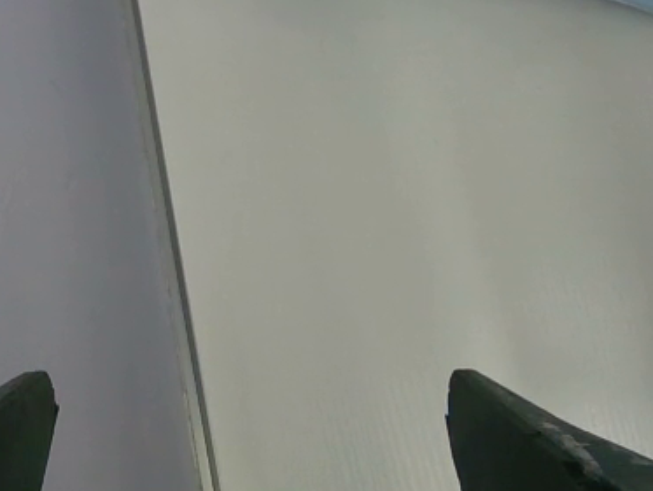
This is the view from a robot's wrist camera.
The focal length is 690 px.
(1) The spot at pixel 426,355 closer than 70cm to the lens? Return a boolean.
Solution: True
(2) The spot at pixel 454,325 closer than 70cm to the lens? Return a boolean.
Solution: True
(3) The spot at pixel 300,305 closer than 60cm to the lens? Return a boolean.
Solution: True
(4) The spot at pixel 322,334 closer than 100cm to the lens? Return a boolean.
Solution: True
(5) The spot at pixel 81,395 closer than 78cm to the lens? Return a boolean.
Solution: True
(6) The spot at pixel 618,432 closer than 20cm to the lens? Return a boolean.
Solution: False
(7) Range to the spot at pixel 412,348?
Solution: 39.7cm.
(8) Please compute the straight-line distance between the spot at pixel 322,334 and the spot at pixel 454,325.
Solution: 8.3cm.
